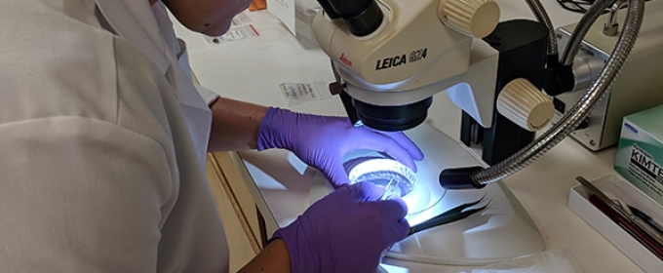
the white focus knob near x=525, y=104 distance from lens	0.724 metres
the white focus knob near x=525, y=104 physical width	0.052 metres
